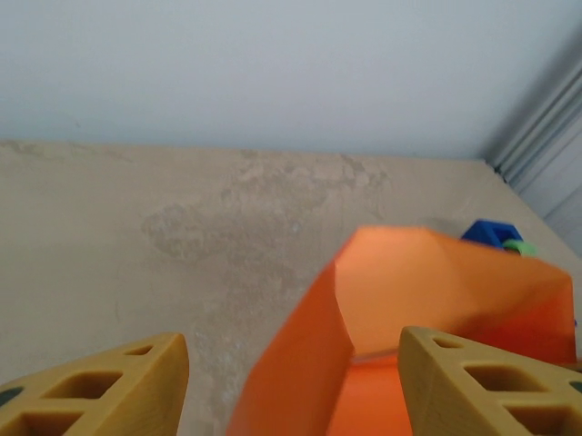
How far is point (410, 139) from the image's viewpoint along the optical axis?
0.701 metres

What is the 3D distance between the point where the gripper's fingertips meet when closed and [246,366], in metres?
0.237

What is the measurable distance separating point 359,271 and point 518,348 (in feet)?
0.300

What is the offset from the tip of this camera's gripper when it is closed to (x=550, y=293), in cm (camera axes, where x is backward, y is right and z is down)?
(-7.2, 12.4, 0.3)

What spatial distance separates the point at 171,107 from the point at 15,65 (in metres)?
0.179

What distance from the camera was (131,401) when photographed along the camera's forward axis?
0.064 meters

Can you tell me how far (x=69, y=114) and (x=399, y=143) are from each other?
22.12 inches

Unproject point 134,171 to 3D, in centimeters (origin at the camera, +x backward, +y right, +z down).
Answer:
(-43.5, -18.9, -5.5)

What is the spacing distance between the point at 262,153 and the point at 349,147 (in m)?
0.201

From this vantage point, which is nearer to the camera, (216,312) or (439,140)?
(216,312)

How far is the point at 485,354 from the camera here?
74 millimetres

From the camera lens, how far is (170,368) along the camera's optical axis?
0.083 metres

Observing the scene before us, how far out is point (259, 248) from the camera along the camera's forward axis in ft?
1.327

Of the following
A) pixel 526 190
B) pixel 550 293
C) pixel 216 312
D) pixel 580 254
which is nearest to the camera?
pixel 550 293

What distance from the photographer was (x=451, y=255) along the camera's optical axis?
0.579 ft

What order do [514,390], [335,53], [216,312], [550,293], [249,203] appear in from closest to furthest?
[514,390] < [550,293] < [216,312] < [249,203] < [335,53]

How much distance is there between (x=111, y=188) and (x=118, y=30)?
0.186 meters

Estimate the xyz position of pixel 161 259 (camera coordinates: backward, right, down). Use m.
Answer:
(-0.358, -0.128, 0.044)

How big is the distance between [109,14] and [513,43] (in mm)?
632

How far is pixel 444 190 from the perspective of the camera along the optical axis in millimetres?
605

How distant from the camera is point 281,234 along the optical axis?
1.406 ft

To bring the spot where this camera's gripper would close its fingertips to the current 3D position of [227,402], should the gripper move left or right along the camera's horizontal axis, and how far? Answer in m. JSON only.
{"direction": "left", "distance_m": 0.049}

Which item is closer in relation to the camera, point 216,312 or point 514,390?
point 514,390

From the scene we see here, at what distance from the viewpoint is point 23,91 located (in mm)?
431

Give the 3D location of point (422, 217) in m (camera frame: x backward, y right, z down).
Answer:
(-0.533, 0.204, 0.003)

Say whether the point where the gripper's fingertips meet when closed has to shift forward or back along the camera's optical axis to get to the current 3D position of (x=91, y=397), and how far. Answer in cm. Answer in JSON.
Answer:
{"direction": "back", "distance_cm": 2.0}

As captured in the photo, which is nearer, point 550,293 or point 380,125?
point 550,293
